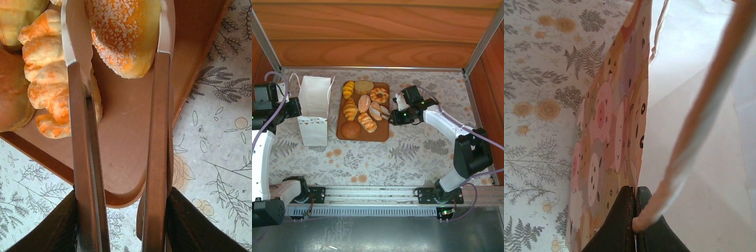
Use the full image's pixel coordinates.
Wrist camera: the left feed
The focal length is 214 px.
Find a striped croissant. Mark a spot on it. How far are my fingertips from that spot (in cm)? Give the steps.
Where the fingertips would meet: pixel (122, 198), depth ≈ 9.6 cm
Striped croissant: pixel (55, 81), depth ≈ 17.7 cm
Forward = object depth - fingertip depth = 17.7 - 9.6 = 8.1 cm
Right of the fingertips ≈ -5.5 cm
Down from the fingertips ≈ -7.0 cm
Total distance = √(forward² + right² + down²) = √(8.1² + (-5.5)² + (-7.0)²) = 12.0 cm
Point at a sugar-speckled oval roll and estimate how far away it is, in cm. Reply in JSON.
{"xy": [120, 26], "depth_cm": 13.9}
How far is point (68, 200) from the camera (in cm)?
7.4
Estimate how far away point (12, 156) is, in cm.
26.9
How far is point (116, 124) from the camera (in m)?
0.204
